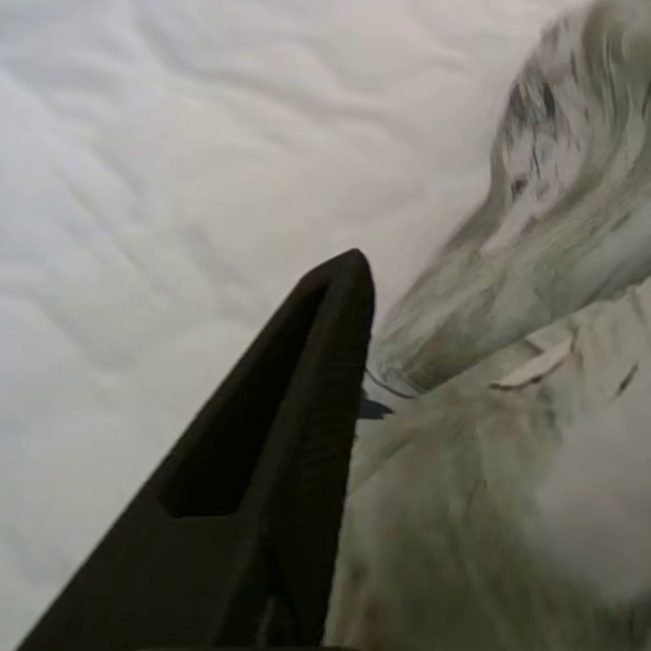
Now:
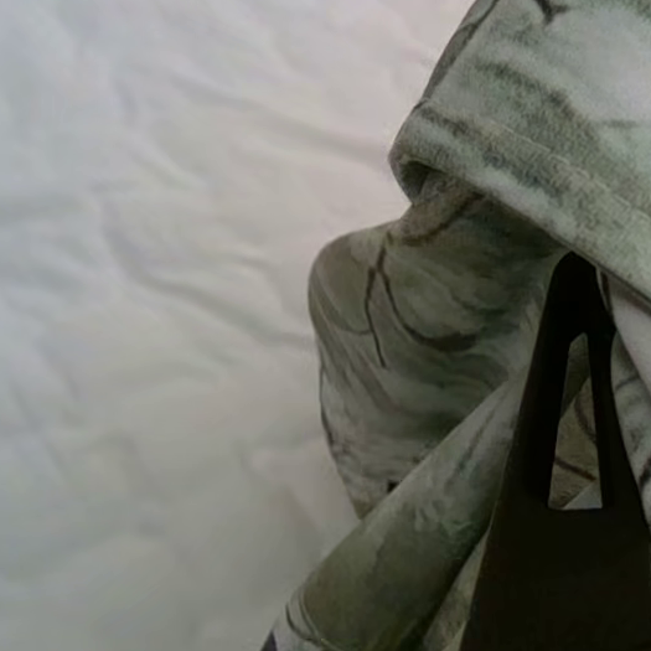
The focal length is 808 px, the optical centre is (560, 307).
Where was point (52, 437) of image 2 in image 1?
[121, 233]
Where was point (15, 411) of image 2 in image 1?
[80, 212]
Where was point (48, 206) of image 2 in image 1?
[73, 3]
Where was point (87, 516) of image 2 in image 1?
[170, 306]
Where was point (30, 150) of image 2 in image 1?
out of view
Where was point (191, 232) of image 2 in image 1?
[224, 13]
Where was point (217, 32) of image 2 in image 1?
out of view
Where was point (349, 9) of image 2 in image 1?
out of view
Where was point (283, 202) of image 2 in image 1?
out of view
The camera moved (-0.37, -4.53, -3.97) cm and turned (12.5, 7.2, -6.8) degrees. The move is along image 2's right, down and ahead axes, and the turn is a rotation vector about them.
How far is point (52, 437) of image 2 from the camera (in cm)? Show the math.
Same point in image 1: (121, 233)
Lens distortion: small
Corrected for the turn = (121, 233) rotated by (-12.5, -7.2, 6.8) degrees = (-17, 349)
Shift in y = 349 - 437 = -88 px
Pixels from centre = 349 - 307 = 42 px
Depth = (focal length * move down - pixels from centre * move ahead) / shift = (808 * (-4.53) - 42 * (-3.97)) / (-88) = (-3660.24 - (-166.74)) / (-88) = -3493.5 / (-88) = 39.7 cm
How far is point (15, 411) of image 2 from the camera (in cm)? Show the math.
Same point in image 1: (80, 212)
Lens distortion: small
Corrected for the turn = (80, 212) rotated by (-12.5, -7.2, 6.8) degrees = (-58, 321)
Shift in y = 321 - 411 = -90 px
Pixels from centre = 321 - 307 = 14 px
Depth = (focal length * move down - pixels from centre * move ahead) / shift = (808 * (-4.53) - 14 * (-3.97)) / (-90) = (-3660.24 - (-55.58)) / (-90) = -3604.66 / (-90) = 40.1 cm
